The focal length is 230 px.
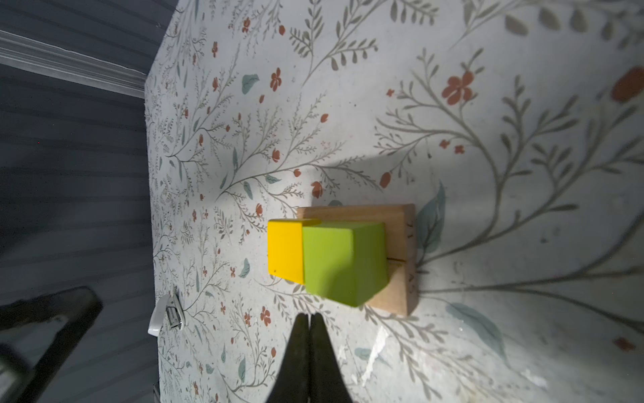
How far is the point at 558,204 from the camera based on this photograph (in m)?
0.082

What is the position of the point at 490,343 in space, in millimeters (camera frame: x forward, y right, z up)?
(96, 77, -58)

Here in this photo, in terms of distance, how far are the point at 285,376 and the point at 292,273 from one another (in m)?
0.055

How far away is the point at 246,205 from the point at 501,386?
0.212 metres

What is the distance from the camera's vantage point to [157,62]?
467 mm

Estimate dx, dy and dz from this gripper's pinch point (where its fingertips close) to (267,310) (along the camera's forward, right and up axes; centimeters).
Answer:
(11.7, -4.0, -4.9)

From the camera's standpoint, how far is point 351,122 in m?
0.143

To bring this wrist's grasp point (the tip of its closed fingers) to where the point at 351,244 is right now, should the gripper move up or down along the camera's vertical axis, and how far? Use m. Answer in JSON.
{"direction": "up", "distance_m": 0.032}

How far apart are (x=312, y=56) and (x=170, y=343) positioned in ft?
1.747

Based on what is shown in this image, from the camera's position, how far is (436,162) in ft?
0.358

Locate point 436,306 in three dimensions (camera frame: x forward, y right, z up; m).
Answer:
(0.110, 0.062, -0.050)

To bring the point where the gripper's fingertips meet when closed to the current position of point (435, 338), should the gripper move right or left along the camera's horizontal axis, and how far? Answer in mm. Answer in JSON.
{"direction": "right", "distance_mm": 63}

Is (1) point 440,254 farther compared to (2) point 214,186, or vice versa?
(2) point 214,186

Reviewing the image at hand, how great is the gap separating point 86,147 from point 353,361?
70.3 centimetres

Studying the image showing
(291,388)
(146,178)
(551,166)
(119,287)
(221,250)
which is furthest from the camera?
(146,178)

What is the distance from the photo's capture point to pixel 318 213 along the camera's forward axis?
0.144m

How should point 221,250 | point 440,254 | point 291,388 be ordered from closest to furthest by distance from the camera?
point 291,388, point 440,254, point 221,250

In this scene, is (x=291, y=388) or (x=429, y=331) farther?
(x=429, y=331)

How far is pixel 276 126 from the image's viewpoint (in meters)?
0.197

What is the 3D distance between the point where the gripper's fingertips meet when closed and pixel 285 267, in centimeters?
3.3

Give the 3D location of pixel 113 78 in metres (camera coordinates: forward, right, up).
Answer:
(0.560, -0.489, 0.275)

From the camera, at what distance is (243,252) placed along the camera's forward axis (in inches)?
9.47

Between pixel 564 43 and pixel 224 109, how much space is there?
10.55 inches

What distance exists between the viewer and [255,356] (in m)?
0.227

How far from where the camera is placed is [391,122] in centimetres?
12.5

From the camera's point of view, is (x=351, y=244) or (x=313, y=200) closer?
(x=351, y=244)

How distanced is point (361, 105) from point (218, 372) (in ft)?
1.106
